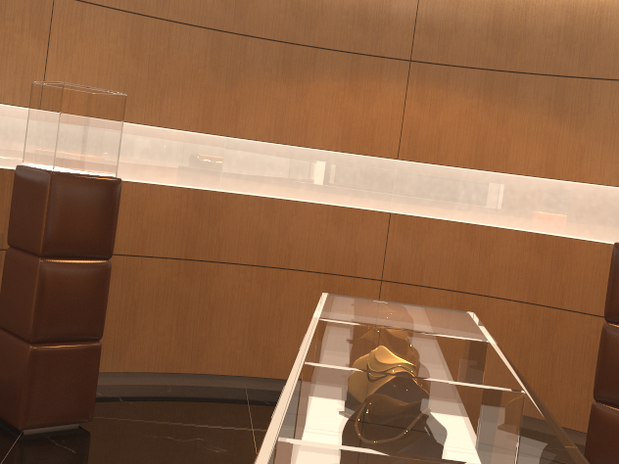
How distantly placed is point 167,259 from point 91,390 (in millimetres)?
1297

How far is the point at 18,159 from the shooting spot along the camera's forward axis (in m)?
5.65

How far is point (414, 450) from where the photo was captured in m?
1.56

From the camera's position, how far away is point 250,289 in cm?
649

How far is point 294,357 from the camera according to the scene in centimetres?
659

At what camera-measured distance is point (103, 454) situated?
4883mm

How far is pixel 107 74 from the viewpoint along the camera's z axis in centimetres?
592

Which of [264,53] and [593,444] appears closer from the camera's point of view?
[593,444]

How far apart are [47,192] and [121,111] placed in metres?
0.65

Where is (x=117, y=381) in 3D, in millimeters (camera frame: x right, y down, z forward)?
(-1360, 1056, 6300)

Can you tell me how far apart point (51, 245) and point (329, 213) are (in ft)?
7.33

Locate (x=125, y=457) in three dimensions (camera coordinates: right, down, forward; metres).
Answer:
(-1.00, 1.23, 4.88)

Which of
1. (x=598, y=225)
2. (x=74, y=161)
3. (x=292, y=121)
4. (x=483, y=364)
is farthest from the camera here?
(x=292, y=121)

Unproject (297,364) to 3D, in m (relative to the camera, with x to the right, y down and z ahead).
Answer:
(-0.03, 0.32, 2.13)

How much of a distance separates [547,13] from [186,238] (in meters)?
3.08

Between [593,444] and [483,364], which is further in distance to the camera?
[593,444]

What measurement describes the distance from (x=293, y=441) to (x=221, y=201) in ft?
16.1

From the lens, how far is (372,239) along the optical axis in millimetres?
6529

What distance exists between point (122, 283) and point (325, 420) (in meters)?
4.68

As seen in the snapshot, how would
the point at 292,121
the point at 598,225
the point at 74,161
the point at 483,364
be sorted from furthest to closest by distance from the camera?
1. the point at 292,121
2. the point at 598,225
3. the point at 74,161
4. the point at 483,364

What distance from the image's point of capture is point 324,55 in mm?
6417

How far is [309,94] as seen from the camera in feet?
21.1
